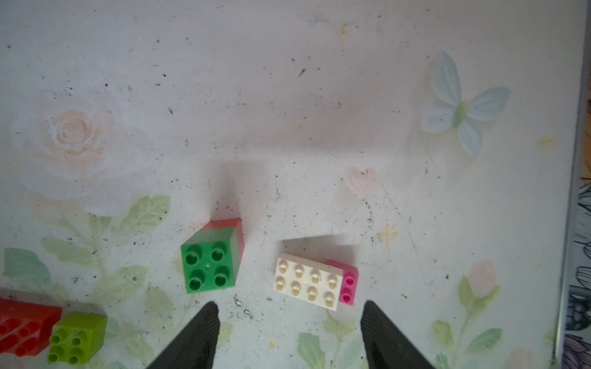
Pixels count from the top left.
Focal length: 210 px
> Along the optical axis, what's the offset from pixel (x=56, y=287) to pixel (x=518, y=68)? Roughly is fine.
4 cm, approximately.
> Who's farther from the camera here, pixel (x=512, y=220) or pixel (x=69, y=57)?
Pixel (x=512, y=220) is the farther one.
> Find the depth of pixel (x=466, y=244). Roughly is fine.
About 25 cm from the camera.
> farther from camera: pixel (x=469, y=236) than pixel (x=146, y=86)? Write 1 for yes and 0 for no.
1
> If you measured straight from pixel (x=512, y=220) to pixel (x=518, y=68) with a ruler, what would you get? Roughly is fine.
I get 17 cm.
